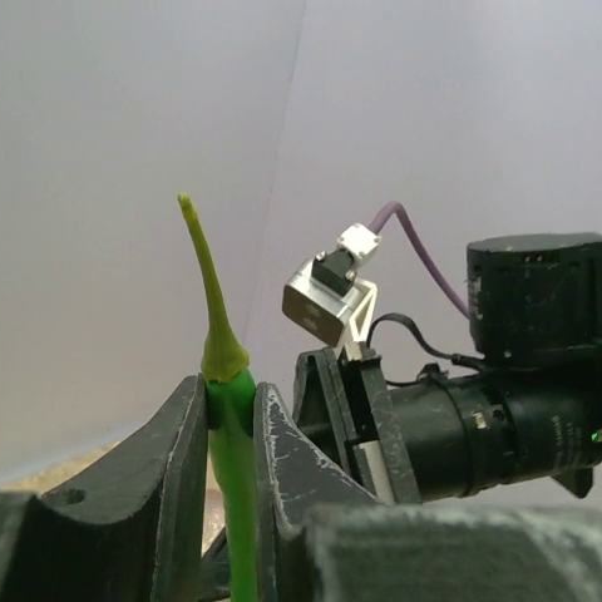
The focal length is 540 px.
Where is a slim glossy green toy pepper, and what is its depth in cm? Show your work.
Pixel: (228, 390)
Opposite edges: (207, 399), (255, 393)
Size in the image = sqrt((255 - 207)^2 + (399 - 393)^2) = 48 px
Actual size ≈ 1.3 cm
Depth = focal length * actual size / size in the image = 540 * 1.3 / 48 = 14.6 cm
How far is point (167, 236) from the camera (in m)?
0.72
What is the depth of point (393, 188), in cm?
73.4
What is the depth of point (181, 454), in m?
0.09
